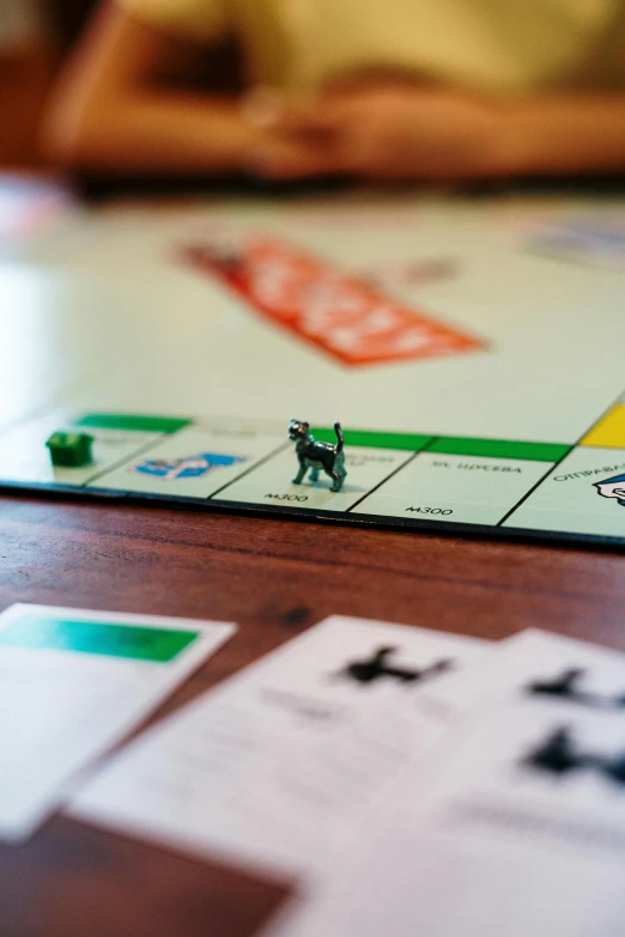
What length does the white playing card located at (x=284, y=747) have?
3.2 inches
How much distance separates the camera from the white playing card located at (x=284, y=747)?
12.5 inches
